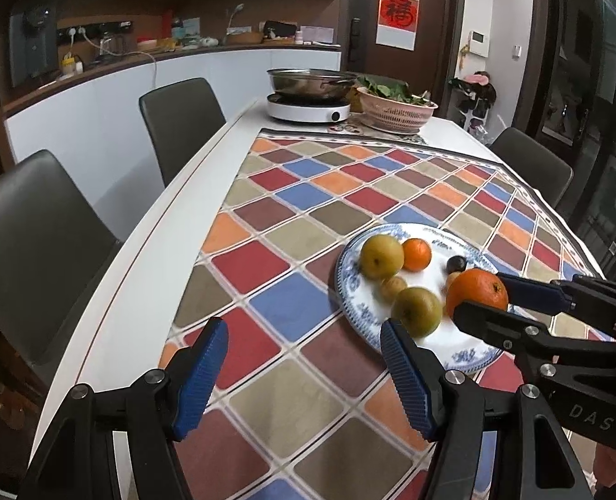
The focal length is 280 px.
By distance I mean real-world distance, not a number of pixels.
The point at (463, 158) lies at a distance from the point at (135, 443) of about 83.5 centimeters.
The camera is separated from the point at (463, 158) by 66.4 centimeters.
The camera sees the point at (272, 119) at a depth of 76.2 centimeters.
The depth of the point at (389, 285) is 26.8 centimeters.
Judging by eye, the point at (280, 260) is 32.1 centimeters from the camera.
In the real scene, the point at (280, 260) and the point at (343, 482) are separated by 23.9 centimeters, point to point.
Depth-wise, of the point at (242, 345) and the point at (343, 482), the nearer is the point at (343, 482).
